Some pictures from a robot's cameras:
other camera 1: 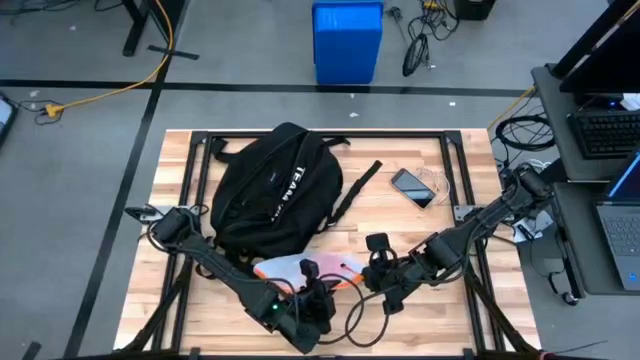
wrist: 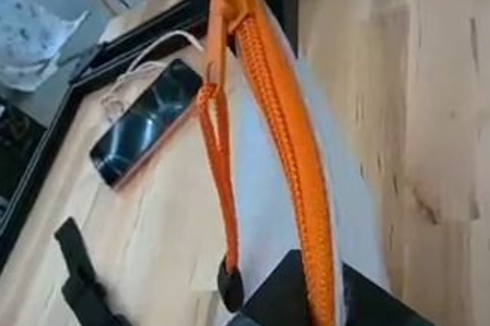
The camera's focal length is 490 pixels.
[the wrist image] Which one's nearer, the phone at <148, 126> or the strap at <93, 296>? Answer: strap
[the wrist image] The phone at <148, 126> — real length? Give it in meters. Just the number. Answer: 0.15
